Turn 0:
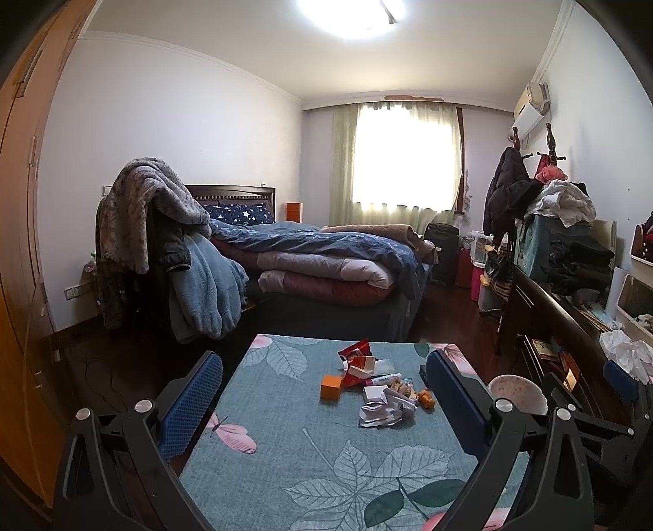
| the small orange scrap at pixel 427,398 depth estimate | 416mm. |
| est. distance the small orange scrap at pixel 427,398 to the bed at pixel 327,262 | 619mm. |
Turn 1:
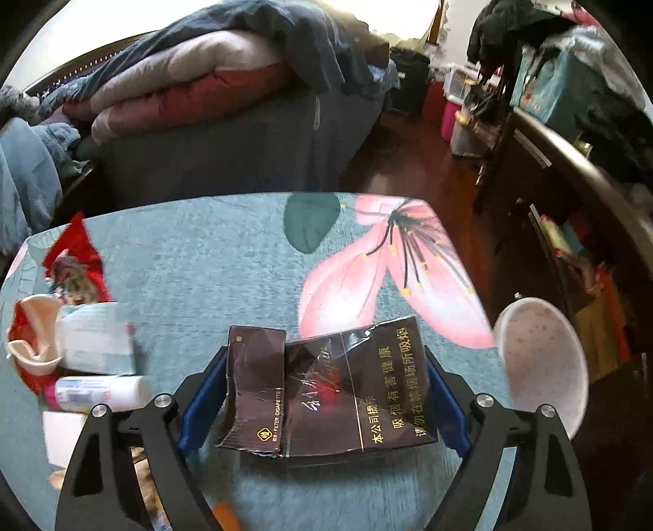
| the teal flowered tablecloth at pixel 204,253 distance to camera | 167mm. |
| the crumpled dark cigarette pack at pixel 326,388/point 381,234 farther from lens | Point 381,234. |
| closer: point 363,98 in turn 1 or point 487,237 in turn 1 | Point 363,98 in turn 1. |
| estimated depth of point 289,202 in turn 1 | 205mm. |
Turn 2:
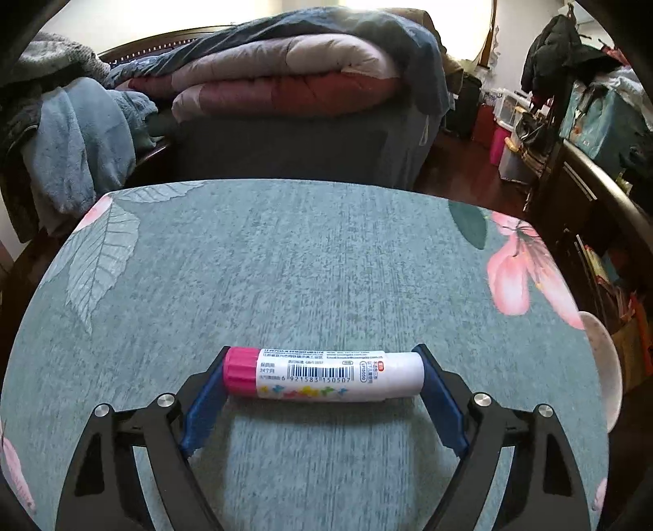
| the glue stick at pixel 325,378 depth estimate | 96mm. |
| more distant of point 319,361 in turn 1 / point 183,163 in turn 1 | Point 183,163 in turn 1. |
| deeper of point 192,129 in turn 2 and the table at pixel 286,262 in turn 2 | Point 192,129 in turn 2. |
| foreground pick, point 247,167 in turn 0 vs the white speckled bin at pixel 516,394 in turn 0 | The white speckled bin at pixel 516,394 in turn 0. |
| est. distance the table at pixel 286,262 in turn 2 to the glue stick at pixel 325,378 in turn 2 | 91mm. |
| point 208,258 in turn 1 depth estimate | 164mm. |
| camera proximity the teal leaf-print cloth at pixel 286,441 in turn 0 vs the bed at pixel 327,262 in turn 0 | The teal leaf-print cloth. |
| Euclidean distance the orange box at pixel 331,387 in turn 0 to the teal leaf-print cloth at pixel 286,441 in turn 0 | 138mm. |
